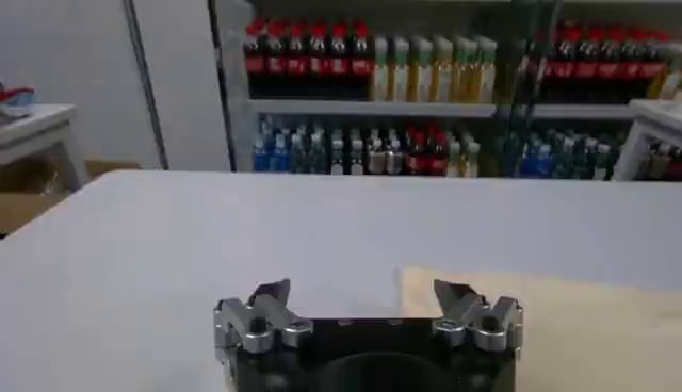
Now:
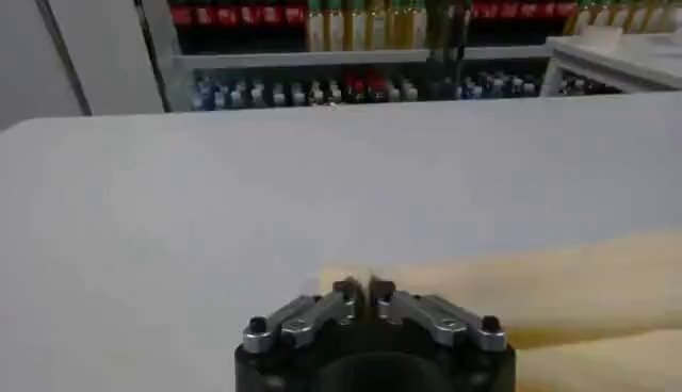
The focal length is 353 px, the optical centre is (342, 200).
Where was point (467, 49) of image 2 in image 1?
[537, 106]
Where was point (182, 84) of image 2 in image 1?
[247, 125]
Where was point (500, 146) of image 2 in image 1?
[595, 244]
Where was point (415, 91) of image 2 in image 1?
[476, 145]
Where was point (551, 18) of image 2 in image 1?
[634, 79]
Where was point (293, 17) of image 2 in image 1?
[359, 68]
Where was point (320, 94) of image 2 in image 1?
[378, 142]
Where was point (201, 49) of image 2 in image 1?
[269, 94]
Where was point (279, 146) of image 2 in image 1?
[346, 222]
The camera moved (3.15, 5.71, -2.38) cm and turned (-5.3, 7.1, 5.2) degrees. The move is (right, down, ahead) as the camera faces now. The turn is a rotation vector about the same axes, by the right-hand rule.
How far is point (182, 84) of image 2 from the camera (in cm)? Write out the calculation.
Same point in image 1: (247, 125)
Lens distortion: small
With the camera's turn undone = (247, 125) rotated by (5.3, -7.1, -5.2) degrees = (187, 98)
Parallax in y = 98 - 84 = 14 px
Pixels from centre = 98 - 200 = -102 px
Depth = (focal length * move down - pixels from centre * move ahead) / parallax = (353 * 5.71 - (-102) * (-2.38)) / 14 = (2015.63 - 242.76) / 14 = 1772.87 / 14 = 126.6 cm
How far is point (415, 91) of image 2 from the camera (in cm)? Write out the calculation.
Same point in image 1: (476, 145)
Lens distortion: small
With the camera's turn undone = (476, 145) rotated by (5.3, -7.1, -5.2) degrees = (423, 104)
Parallax in y = 104 - 91 = 13 px
Pixels from centre = 104 - 200 = -96 px
Depth = (focal length * move down - pixels from centre * move ahead) / parallax = (353 * 5.71 - (-96) * (-2.38)) / 13 = (2015.63 - 228.48) / 13 = 1787.15 / 13 = 137.5 cm
